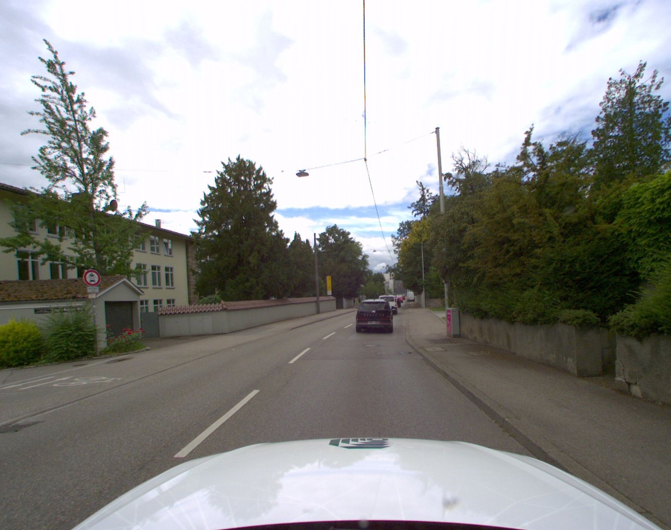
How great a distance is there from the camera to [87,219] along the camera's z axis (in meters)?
21.5

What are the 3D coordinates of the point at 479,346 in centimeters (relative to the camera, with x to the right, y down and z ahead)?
(433, 243, 1042)

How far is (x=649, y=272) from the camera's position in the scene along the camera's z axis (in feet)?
14.4

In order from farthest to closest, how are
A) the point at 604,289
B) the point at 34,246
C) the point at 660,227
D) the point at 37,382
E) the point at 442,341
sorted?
the point at 34,246 > the point at 442,341 > the point at 37,382 > the point at 604,289 > the point at 660,227

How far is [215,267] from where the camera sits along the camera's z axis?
96.6 feet

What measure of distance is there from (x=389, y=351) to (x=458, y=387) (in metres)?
5.43

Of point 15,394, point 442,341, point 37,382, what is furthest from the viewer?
point 442,341

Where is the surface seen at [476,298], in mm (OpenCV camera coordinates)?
(4132, 984, 10282)

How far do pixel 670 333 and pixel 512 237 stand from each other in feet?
12.9

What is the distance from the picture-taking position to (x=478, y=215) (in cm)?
916

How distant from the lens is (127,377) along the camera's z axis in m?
9.32

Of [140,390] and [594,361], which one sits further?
[140,390]

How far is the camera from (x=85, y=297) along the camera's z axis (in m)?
14.1

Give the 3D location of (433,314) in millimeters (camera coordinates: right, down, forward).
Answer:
(8586, 4277, 30610)

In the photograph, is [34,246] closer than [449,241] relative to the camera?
No

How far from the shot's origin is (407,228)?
5484 centimetres

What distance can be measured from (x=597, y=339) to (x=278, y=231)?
3053cm

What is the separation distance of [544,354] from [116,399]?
845cm

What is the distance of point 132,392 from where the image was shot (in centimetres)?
736

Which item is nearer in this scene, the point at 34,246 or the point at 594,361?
the point at 594,361

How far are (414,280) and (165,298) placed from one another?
28.8m

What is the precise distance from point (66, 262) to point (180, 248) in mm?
16772

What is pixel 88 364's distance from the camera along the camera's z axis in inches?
478
